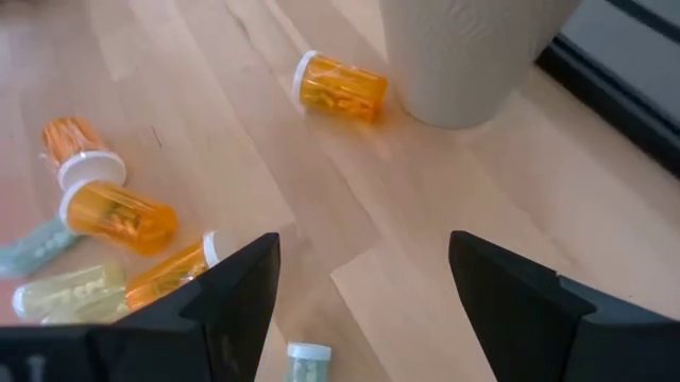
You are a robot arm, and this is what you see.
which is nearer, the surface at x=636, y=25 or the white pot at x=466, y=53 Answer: I'd say the white pot at x=466, y=53.
